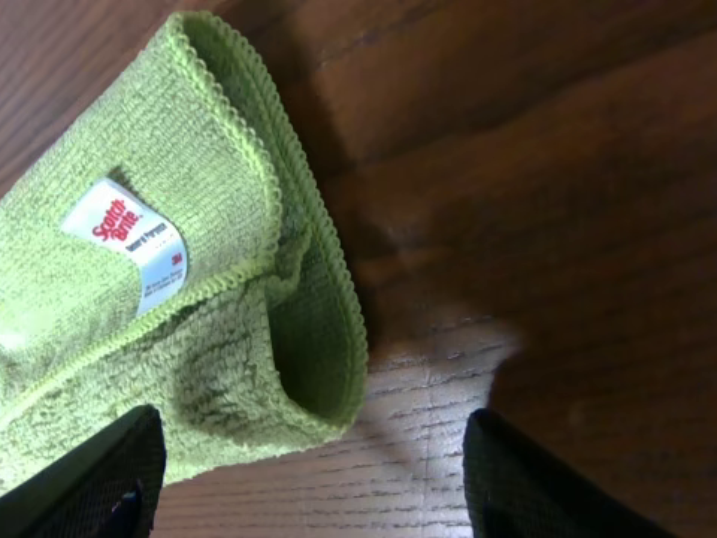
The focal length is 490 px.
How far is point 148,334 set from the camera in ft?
0.377

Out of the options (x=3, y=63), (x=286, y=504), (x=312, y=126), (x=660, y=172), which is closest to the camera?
(x=660, y=172)

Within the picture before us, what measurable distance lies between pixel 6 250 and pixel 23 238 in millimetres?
12

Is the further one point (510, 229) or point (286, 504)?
point (286, 504)

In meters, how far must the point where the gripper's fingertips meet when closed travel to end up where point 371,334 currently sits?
0.029

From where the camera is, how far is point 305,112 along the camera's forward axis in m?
0.112

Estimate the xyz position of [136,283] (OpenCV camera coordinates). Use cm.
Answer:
(-6.0, 0.4, 12.7)

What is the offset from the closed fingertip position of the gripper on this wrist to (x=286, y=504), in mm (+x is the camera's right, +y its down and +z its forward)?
(-11, 31, 38)

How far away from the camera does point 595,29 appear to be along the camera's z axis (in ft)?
0.275

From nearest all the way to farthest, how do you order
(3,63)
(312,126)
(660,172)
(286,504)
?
(660,172)
(312,126)
(286,504)
(3,63)

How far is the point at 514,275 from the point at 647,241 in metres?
0.022

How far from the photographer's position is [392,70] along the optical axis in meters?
0.101

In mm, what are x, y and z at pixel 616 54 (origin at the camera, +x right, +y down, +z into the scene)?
(42, -35, 83)

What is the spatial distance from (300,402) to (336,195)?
4.8 cm

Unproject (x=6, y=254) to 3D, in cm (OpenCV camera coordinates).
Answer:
(-10.8, -0.4, 13.8)

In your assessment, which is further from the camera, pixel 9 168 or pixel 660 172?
pixel 9 168

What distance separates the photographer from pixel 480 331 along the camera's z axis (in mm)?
100

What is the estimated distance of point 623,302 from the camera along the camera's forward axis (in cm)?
8.8

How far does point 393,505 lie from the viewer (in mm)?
116

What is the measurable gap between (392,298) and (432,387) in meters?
0.021

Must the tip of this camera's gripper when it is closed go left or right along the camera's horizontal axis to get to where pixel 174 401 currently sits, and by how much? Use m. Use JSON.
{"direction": "left", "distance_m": 0.031}

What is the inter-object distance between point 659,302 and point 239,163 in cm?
8.0

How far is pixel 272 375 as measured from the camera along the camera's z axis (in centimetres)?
8.8

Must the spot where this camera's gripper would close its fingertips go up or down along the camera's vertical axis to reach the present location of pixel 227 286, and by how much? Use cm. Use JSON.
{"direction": "up", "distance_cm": 3.1}

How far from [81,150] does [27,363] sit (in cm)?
9.1

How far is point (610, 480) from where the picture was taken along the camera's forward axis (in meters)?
0.093

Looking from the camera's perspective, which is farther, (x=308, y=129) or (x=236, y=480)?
(x=236, y=480)
